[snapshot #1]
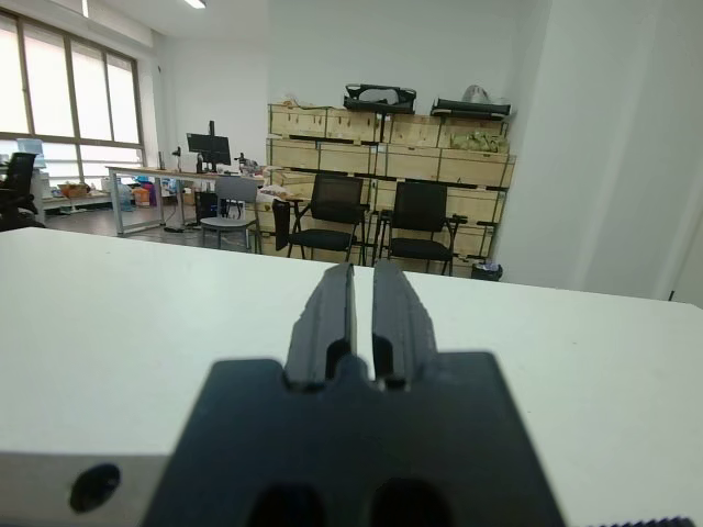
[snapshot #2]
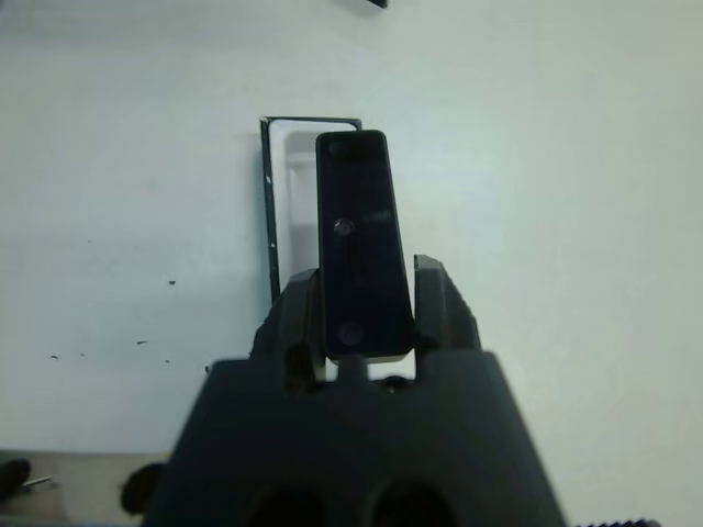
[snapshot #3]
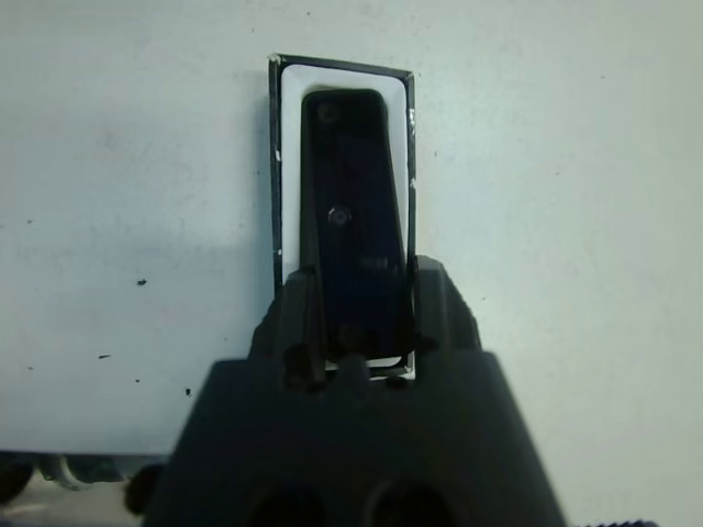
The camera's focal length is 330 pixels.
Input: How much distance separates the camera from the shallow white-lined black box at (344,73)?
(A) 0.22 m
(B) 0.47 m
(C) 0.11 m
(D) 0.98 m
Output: C
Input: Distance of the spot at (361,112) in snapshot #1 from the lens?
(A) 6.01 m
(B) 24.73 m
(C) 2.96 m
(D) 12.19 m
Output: C
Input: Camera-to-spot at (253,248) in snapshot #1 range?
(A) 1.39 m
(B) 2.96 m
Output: B
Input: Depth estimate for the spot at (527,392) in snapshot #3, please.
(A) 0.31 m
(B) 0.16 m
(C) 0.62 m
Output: B
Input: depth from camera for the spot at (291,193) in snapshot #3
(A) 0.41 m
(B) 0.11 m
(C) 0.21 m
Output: B
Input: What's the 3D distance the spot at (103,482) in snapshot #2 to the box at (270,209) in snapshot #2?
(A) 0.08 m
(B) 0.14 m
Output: B
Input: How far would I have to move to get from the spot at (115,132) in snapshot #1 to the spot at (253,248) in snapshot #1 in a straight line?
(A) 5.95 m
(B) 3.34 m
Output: B
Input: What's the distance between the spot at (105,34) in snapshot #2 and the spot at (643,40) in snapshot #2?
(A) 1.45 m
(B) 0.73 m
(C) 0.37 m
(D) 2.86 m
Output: C
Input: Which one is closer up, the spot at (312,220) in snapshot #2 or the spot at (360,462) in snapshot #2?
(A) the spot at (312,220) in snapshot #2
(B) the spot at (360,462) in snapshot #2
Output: B
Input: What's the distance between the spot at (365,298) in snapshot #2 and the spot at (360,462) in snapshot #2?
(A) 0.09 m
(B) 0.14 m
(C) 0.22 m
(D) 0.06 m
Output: D
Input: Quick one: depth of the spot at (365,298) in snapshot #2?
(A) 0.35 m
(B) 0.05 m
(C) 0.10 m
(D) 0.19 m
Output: C
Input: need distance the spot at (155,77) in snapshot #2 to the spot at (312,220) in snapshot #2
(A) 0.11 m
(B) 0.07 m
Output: A
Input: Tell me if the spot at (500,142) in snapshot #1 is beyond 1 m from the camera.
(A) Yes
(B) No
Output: A
